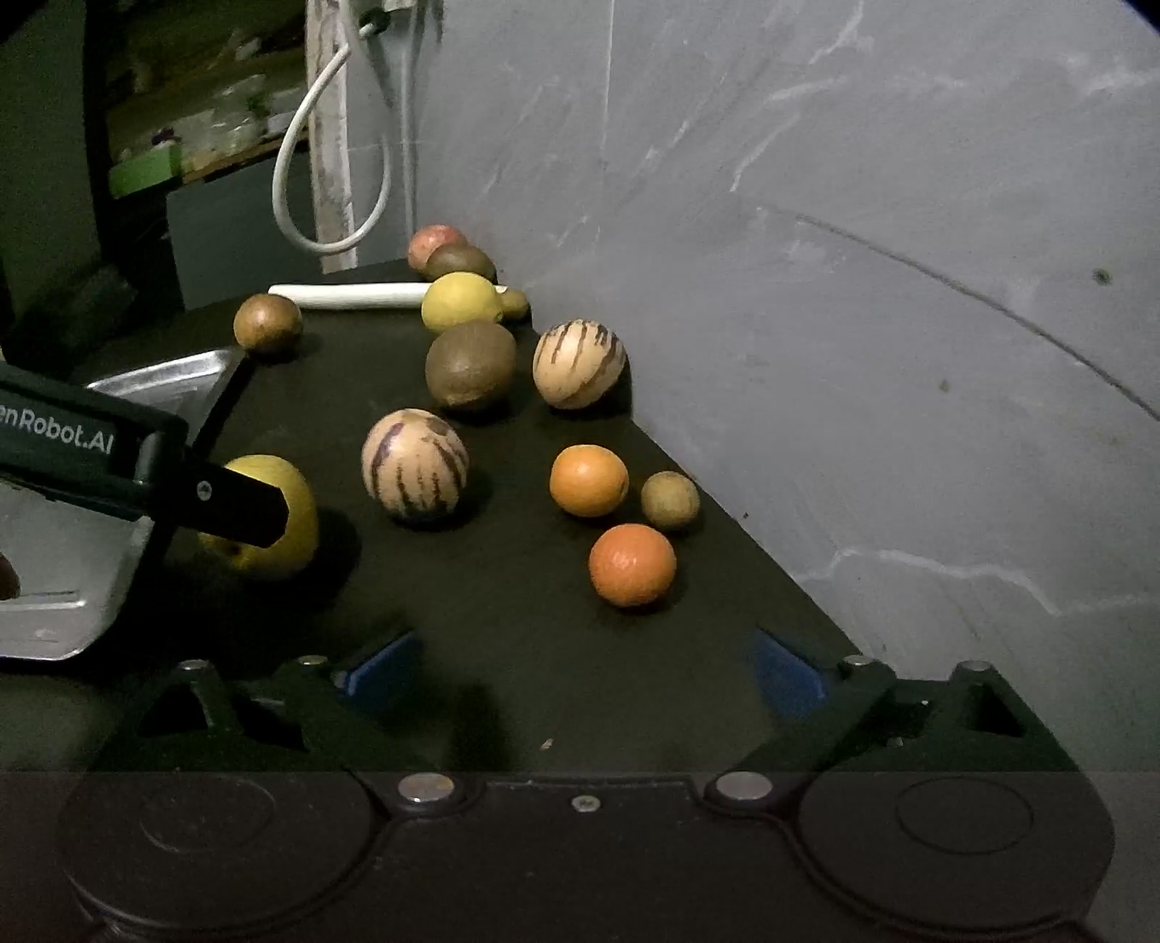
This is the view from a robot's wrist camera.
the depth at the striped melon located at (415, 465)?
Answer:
around 22.0 cm
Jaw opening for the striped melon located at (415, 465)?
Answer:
around 4.9 cm
